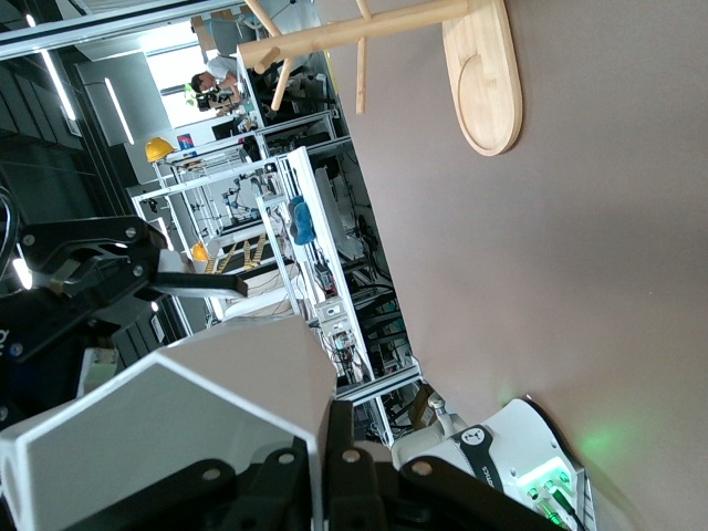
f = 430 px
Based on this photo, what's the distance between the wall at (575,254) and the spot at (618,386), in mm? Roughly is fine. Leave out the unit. 167
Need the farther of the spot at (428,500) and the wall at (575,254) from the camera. wall at (575,254)
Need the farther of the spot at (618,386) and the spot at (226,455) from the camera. spot at (618,386)
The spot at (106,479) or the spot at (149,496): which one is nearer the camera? spot at (149,496)
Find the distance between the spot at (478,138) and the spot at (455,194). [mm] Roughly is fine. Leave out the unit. 165
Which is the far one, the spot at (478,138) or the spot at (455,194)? spot at (455,194)
